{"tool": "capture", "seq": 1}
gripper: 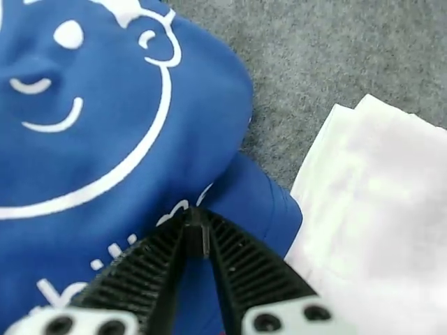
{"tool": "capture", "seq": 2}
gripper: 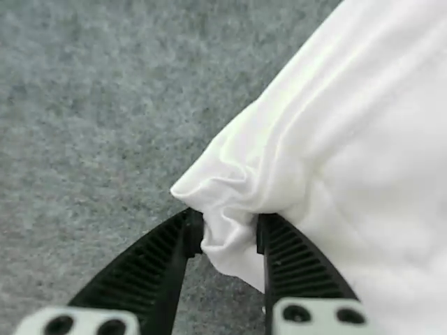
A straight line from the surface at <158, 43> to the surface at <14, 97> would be 49 millimeters long.
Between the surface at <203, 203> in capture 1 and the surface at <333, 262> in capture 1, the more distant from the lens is the surface at <333, 262> in capture 1.
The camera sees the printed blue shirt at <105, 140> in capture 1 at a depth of 105 millimeters.
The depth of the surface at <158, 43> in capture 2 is 96 millimeters.
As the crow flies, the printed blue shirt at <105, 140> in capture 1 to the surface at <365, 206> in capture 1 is 141 millimeters.
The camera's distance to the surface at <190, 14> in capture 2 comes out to 93 millimeters.
